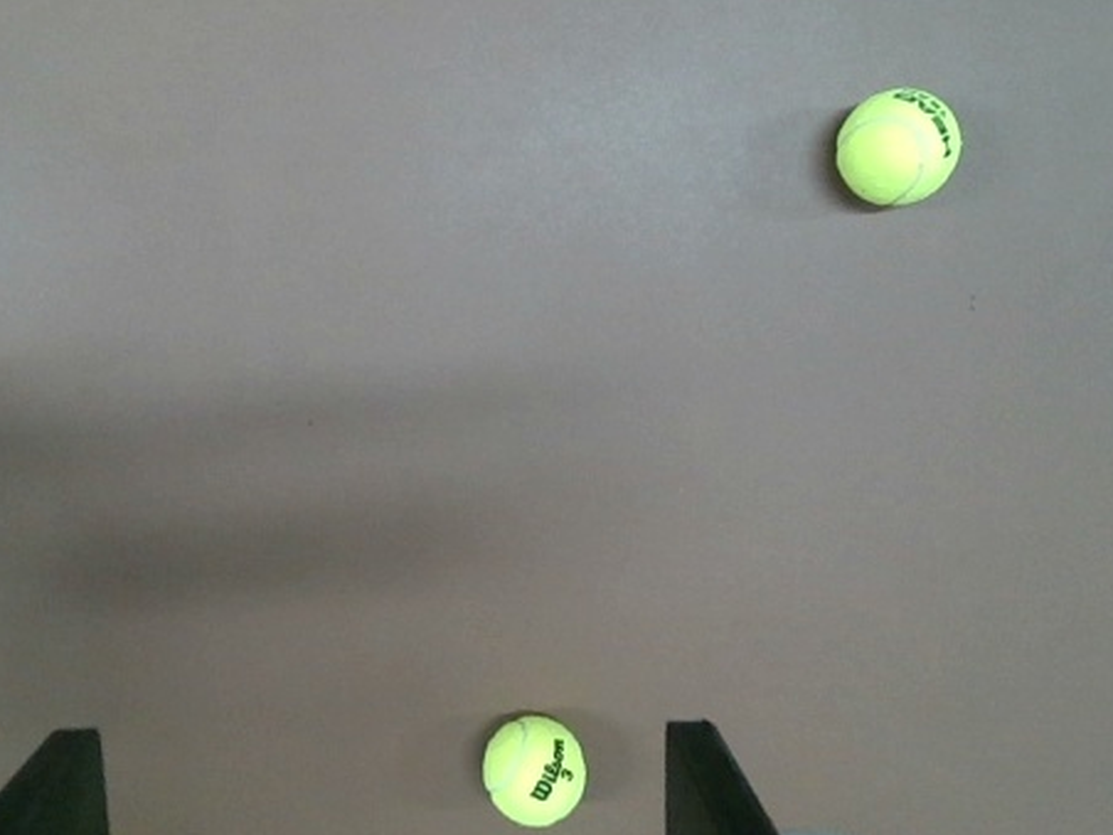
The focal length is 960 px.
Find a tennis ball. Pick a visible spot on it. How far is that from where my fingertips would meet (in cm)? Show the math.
Where the fingertips would meet: pixel (386, 737), depth: about 16.4 cm
Tennis ball: pixel (533, 767), depth: about 61.7 cm
Ahead = object depth - fingertip depth = 61.7 - 16.4 = 45.3 cm
Right of the fingertips: about 6.6 cm
Down from the fingertips: about 18.5 cm
Straight-line distance = sqrt(ahead^2 + right^2 + down^2) = sqrt(45.3^2 + 6.6^2 + 18.5^2) = 49.4 cm
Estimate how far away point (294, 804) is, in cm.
69.4
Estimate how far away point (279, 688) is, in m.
0.680
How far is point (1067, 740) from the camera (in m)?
0.645
